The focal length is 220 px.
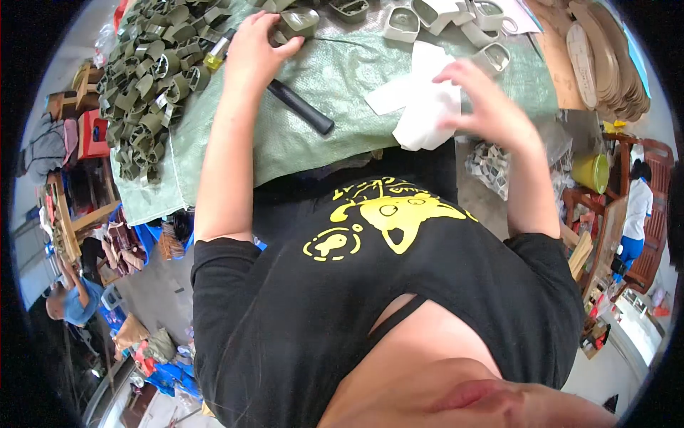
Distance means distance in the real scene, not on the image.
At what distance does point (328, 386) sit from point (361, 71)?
39.5 cm

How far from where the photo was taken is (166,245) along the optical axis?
102.0cm

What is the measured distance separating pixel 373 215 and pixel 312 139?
0.160 metres

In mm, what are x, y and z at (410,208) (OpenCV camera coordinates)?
(71, -9, 251)

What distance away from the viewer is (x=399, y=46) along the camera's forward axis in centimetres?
27.1

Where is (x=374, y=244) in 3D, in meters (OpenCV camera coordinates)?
(0.025, 0.029, 0.225)

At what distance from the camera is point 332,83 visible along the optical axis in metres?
0.295

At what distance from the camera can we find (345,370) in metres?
0.146

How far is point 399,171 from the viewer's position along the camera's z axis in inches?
21.02

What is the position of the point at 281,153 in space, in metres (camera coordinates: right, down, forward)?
(-0.111, -0.101, 0.333)

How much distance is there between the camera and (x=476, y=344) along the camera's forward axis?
0.135 meters

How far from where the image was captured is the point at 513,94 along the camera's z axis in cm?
28.5

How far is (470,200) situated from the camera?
1169mm

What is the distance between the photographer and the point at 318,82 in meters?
0.293
